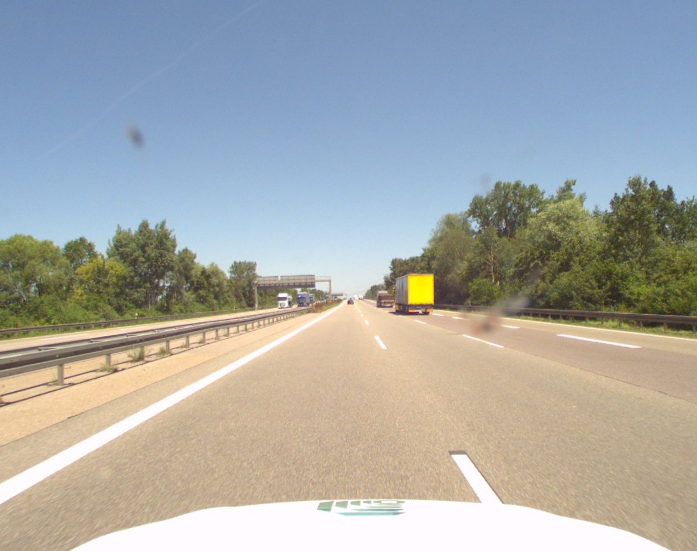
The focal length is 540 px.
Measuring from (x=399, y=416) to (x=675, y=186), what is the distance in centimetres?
7586

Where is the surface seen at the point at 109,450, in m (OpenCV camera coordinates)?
(-2.48, 1.80, 5.57)

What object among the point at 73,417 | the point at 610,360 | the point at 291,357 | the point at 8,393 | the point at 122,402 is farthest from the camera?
the point at 291,357

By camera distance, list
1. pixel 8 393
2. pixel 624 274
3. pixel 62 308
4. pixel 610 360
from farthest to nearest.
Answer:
pixel 62 308
pixel 624 274
pixel 610 360
pixel 8 393

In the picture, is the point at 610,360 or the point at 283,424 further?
the point at 610,360

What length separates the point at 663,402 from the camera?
7571mm

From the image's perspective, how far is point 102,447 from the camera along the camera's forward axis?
18.9ft

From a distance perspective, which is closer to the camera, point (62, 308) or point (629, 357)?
point (629, 357)

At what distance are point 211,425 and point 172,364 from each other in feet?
24.2

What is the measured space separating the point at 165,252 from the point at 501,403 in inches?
2942

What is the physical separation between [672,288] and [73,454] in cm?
2701

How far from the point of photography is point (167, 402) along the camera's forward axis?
27.0ft

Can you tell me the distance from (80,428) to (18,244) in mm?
82371

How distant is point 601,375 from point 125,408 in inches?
333

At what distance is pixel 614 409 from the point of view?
720 cm

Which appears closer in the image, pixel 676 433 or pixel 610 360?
pixel 676 433

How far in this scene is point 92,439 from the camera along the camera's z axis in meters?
6.07

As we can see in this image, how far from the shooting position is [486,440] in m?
5.66

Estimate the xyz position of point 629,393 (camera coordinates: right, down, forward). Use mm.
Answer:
(4450, 1855, 8420)

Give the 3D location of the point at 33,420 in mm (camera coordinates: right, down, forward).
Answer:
(-4142, 1892, 7083)

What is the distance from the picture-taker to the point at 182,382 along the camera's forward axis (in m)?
10.3

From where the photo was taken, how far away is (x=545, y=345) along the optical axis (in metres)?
17.3

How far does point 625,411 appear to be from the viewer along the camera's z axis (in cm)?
708
